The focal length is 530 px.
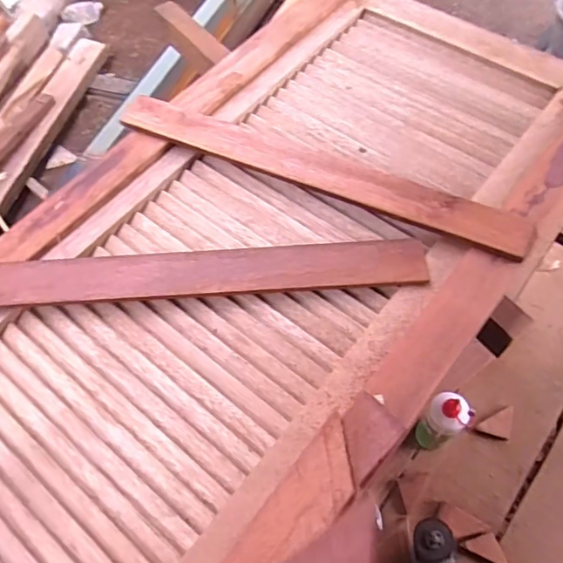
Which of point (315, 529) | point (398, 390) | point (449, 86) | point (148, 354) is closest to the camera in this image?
point (315, 529)

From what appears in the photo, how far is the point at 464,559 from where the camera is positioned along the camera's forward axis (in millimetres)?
946

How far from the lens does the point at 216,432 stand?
2.021ft

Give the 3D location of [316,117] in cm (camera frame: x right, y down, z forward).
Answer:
(5.6, -26.1, 83.6)

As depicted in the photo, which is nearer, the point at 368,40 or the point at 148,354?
the point at 148,354

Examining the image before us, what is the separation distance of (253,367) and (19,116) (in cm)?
197.6

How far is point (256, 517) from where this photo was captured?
1.773 ft

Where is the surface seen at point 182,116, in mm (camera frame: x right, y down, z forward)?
(-152, -254, 809)

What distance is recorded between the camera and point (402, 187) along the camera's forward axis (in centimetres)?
70.8

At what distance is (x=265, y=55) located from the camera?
87.8 centimetres

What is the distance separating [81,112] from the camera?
2.317 m

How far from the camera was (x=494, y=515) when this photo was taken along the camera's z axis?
988 mm

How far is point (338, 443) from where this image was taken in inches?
22.30

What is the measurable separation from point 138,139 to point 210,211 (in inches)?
6.36

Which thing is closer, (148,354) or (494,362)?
(148,354)

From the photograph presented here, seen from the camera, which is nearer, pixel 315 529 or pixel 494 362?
pixel 315 529

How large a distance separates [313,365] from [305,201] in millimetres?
249

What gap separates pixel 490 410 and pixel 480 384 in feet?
0.183

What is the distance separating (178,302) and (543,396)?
78.0 cm

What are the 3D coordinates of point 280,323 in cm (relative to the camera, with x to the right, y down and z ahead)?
(-0.2, 5.4, 67.6)

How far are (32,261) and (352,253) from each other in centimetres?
42.5

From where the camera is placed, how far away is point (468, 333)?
62.5cm

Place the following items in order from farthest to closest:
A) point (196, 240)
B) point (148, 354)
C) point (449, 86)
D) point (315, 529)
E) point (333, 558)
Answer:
point (449, 86) > point (196, 240) > point (148, 354) > point (315, 529) > point (333, 558)
